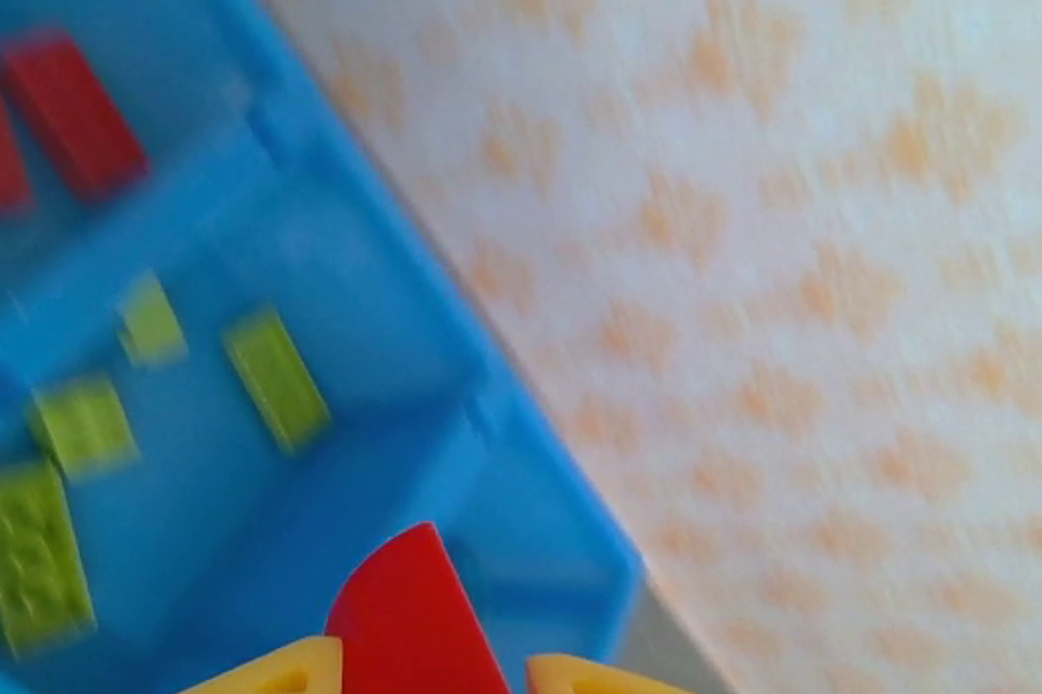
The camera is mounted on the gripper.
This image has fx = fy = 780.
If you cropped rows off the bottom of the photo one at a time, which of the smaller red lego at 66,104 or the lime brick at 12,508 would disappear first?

The lime brick

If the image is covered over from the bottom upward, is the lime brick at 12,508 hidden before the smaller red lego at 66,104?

Yes

